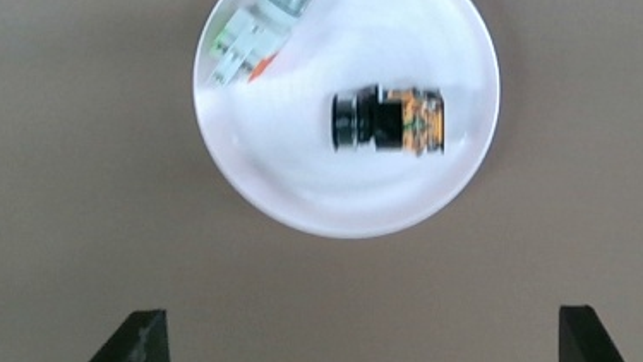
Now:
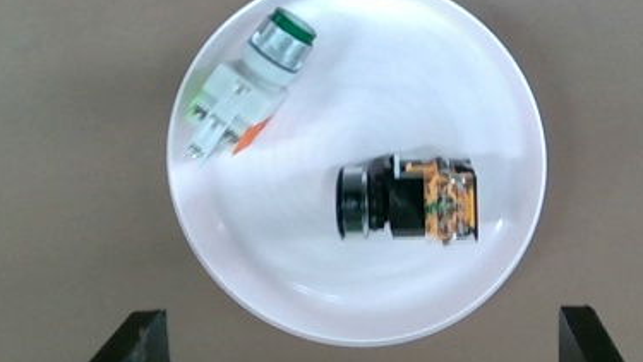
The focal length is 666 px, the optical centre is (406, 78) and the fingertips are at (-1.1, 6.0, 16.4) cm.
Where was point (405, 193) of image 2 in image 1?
[387, 114]
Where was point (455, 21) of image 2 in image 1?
out of view
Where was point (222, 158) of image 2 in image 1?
[238, 85]
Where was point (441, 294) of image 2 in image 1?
[414, 195]
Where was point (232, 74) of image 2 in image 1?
[248, 17]
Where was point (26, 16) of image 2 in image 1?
out of view
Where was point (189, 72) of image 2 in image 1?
[212, 15]
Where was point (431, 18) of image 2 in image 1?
out of view
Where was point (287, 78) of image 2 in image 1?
[291, 20]
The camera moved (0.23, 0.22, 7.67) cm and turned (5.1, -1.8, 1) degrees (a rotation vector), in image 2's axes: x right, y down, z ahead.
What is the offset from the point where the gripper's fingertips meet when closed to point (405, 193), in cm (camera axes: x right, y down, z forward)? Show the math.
Match in image 1: (387, 114)
Lens distortion: small
Corrected for the turn = (387, 114) rotated by (-5.1, 1.8, -1) degrees = (409, 174)
Shift in y = 174 - 193 = -19 px
Pixels from centre = 174 - 78 = 96 px
Depth = (focal length * move down - pixels from centre * move ahead) / shift = (666 * 0.22 - 96 * 7.67) / (-19) = (146.52 - 736.32) / (-19) = -589.8 / (-19) = 31.0 cm
Right of the camera = (x - centre x) * depth / focal length = (405 - 406) * 31.0 / 666 = 0.0 cm
Down from the camera = (y - centre y) * depth / focal length = (193 - 78) * 31.0 / 666 = 5.4 cm
From the fingertips = (right, down, depth) - fingertips = (0.0, 5.4, 31.0) - (-1.1, 6.0, 16.4) = (1.1, -0.6, 14.6) cm
Would the fingertips close on that exact spot? no
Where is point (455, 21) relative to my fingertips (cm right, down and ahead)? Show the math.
Match in image 1: out of view, so can't triangulate
Depth ≈ 31.7 cm
Right of the camera = (x - centre x) * depth / focal length = (455 - 406) * 31.7 / 666 = 2.3 cm
Down from the camera = (y - centre y) * depth / focal length = (21 - 78) * 31.7 / 666 = -2.7 cm
From the fingertips = (right, down, depth) - fingertips = (2.3, -2.7, 31.7) - (-1.1, 6.0, 16.4) = (3.4, -8.7, 15.3) cm
Would the fingertips close on that exact spot? no
